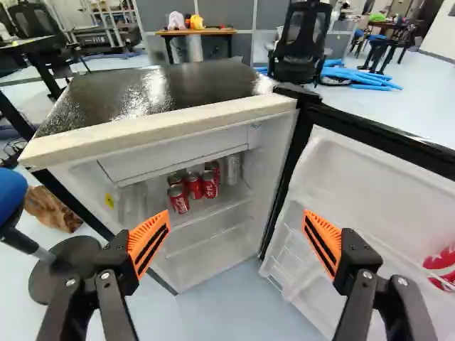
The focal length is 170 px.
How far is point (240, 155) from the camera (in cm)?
64.6
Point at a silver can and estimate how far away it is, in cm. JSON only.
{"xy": [232, 160], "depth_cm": 61.3}
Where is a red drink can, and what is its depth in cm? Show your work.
Location: (195, 186)
Edge pixels: (192, 172), (197, 199)
Size in pixels = √((197 − 192)² + (199 − 172)²) = 27 px
Actual size ≈ 10.2 cm
Depth = focal length × actual size ÷ size in pixels = 170 × 10.2 ÷ 27 = 64.2 cm
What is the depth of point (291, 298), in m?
0.664
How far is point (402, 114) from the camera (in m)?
2.010
